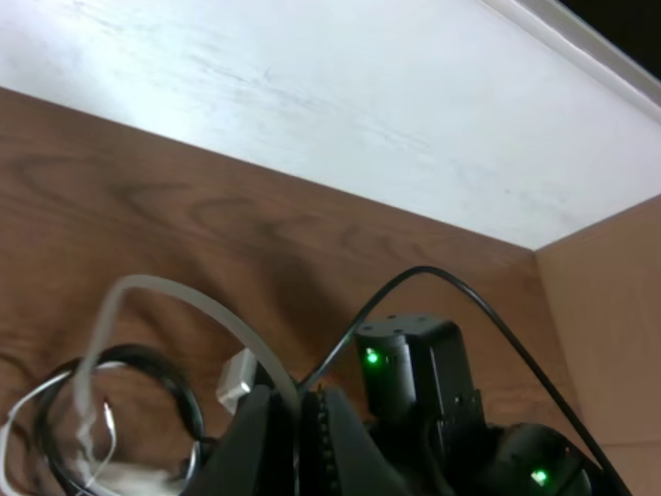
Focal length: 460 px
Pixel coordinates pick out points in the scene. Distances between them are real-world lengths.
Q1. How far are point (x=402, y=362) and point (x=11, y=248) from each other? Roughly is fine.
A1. 41 cm

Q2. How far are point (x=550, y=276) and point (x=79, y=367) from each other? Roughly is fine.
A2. 94 cm

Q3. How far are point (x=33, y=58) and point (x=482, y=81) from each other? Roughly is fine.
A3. 52 cm

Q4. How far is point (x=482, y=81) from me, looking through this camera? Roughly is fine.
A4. 58 cm

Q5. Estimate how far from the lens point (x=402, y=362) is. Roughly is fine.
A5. 28 cm

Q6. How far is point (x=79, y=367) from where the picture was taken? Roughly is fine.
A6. 43 cm

